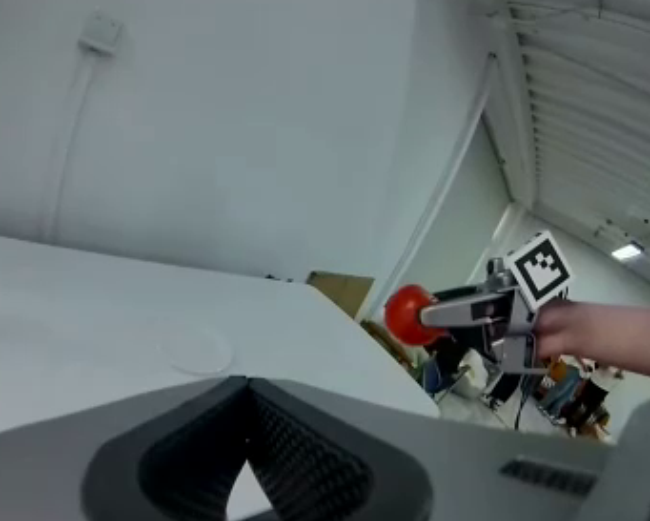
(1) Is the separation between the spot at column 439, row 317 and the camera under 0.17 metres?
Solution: No
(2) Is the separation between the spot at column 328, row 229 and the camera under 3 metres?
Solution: Yes
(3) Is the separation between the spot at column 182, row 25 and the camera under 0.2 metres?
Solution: No
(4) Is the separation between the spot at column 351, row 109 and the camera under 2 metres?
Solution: Yes
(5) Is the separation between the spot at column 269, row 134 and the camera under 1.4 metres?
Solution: Yes
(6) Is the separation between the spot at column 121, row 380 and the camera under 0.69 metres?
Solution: Yes
